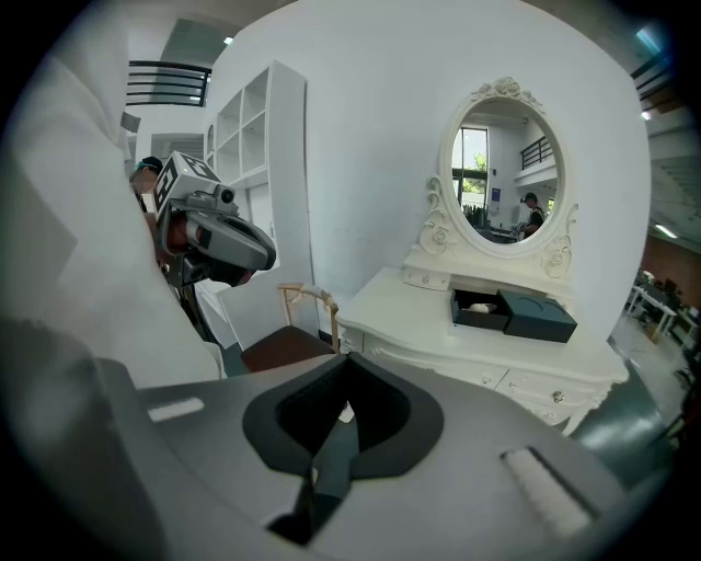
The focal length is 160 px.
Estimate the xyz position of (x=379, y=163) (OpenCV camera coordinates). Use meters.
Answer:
(0.140, -0.524, 0.674)

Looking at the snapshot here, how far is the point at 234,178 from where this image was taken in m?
1.07

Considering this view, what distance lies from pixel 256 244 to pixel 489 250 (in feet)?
2.49

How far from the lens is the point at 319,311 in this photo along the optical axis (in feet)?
4.26

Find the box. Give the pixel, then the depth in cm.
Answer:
(478,319), 38.2 cm

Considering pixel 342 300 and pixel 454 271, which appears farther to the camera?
pixel 342 300

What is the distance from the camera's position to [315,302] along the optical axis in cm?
126.3

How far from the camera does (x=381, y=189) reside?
714 mm

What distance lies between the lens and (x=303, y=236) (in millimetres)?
1009

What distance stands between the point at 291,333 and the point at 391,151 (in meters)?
1.06

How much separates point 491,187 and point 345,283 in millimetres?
889

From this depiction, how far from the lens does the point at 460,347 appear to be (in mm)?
339

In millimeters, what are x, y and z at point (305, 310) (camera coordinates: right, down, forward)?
(-324, 250, 1173)

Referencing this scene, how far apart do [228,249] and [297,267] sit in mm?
901

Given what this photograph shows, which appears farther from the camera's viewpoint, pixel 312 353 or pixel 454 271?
pixel 312 353

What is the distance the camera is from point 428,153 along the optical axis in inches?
21.83

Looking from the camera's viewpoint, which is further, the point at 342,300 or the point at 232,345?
the point at 232,345

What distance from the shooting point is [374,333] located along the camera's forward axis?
424 mm
